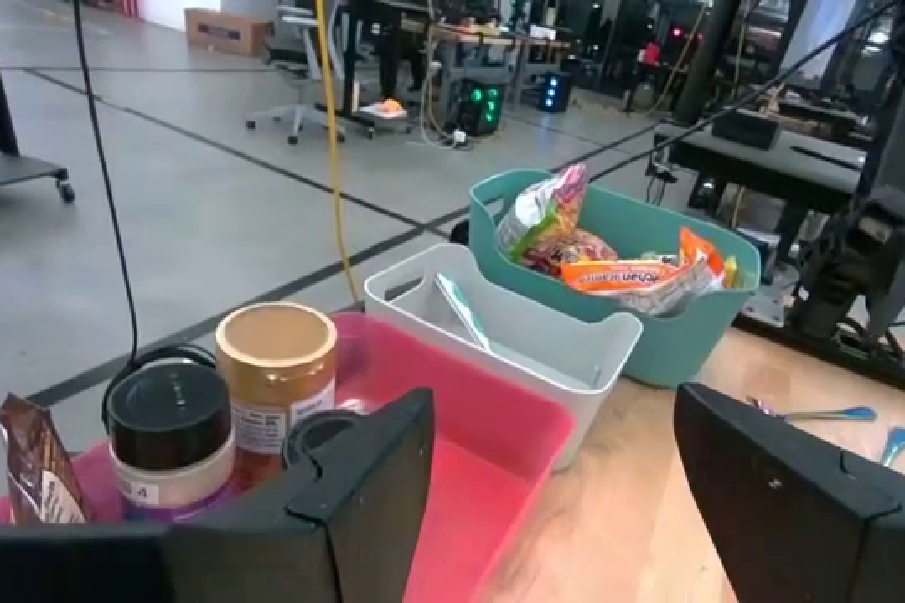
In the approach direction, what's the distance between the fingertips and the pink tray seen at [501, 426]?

To be level with the pink tray, the gripper must still advance 22.0 cm.

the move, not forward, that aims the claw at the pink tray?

The alignment correction needed for the pink tray in the tool frame is 1.0 cm left and 14.5 cm down.

